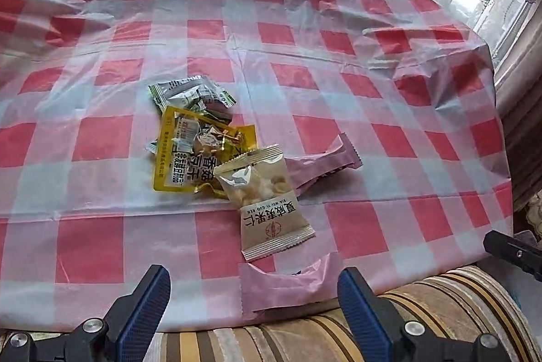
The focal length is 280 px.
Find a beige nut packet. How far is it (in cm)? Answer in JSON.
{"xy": [253, 179], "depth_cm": 22.1}
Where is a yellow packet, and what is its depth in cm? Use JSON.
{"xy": [195, 142], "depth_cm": 22.6}
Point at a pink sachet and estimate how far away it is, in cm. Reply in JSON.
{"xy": [263, 291], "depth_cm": 17.3}
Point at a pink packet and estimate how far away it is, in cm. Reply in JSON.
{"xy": [307, 169], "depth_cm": 24.2}
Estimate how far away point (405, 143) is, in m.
0.329
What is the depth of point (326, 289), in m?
0.187
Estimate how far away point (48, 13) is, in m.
0.268
